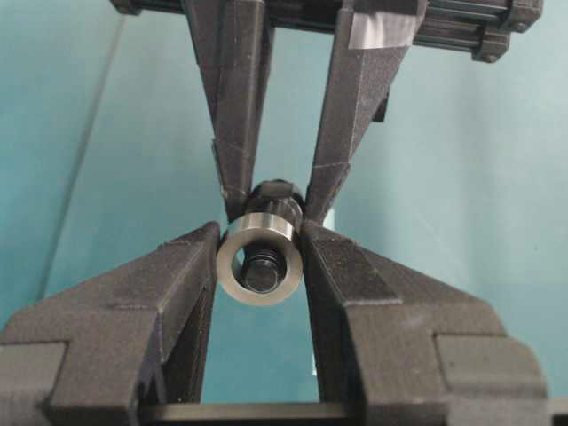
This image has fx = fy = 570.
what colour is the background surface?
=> pale teal, blue-green
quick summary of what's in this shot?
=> Dark gripper fingers come in from the top and bottom and meet around a small round metal ring, with a plain surface behind.
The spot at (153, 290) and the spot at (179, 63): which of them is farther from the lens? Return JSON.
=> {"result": "spot at (179, 63)"}
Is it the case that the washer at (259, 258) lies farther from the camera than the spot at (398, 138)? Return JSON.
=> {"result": false}
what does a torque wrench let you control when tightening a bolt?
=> how much torque is applied
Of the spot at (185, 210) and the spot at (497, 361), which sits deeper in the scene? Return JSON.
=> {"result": "spot at (185, 210)"}
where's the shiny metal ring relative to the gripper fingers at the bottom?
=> It's between the tips of the two lower gripper fingers.
